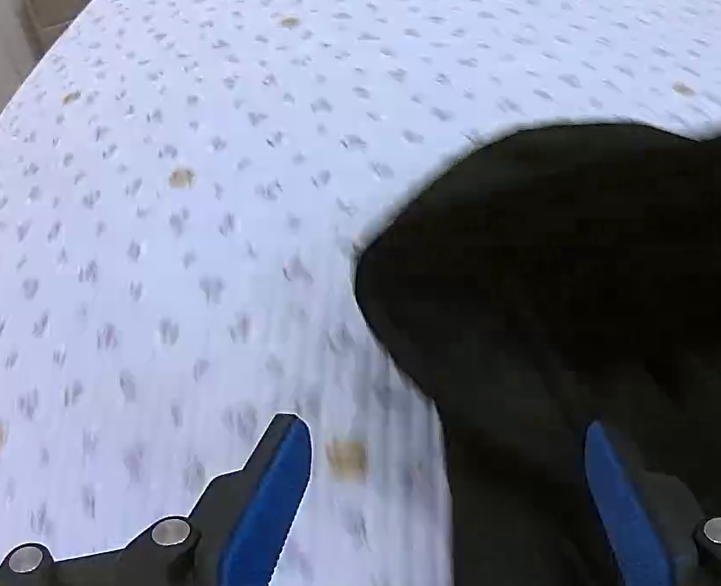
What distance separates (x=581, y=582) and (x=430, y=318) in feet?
0.433

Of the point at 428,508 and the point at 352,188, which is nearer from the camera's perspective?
the point at 428,508

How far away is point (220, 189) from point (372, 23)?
0.812 ft

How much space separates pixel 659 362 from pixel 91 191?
0.409 m

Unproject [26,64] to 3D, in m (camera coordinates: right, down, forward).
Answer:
(-1.010, -0.635, 1.247)

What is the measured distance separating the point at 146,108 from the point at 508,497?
0.425 metres

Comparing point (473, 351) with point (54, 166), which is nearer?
point (473, 351)

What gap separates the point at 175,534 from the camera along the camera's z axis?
79 mm

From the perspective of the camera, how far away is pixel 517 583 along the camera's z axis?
19.9 centimetres

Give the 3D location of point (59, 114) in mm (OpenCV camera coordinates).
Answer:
(-308, -170, 455)

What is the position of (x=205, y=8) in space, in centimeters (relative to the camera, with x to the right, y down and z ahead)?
(-19.1, -32.0, 54.0)

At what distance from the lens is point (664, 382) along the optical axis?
0.229m

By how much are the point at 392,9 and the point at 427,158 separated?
234mm

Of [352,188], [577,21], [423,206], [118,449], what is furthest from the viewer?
[577,21]

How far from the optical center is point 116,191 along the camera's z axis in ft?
1.258

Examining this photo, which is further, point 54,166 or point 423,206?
point 54,166

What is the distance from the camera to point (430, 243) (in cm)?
21.5

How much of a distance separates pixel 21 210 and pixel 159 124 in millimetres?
142

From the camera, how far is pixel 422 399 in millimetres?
276

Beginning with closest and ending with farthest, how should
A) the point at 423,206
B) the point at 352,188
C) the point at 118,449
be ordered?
the point at 423,206, the point at 118,449, the point at 352,188

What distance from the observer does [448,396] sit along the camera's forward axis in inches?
8.24

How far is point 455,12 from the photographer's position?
49.1 cm

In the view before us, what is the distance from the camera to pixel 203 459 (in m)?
0.268
